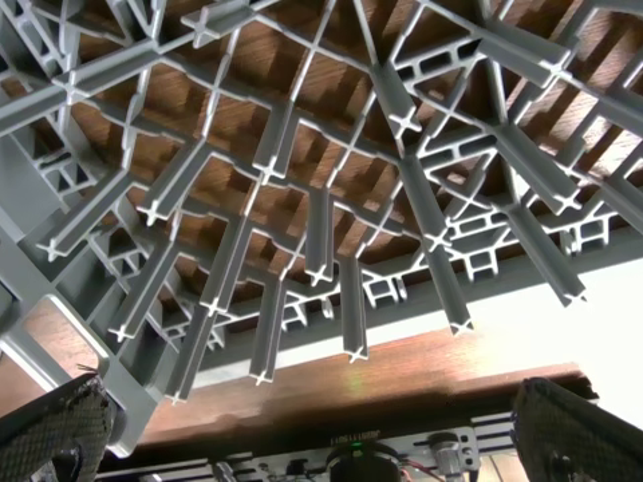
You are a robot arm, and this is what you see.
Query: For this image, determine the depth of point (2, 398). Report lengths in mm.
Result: About 397 mm from the camera.
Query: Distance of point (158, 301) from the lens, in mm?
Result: Point (158, 301) sits about 323 mm away.
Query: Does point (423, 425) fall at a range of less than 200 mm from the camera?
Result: no
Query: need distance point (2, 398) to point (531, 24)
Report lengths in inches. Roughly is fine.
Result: Best guess: 20 in.
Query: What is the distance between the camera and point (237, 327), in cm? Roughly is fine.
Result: Roughly 33 cm.
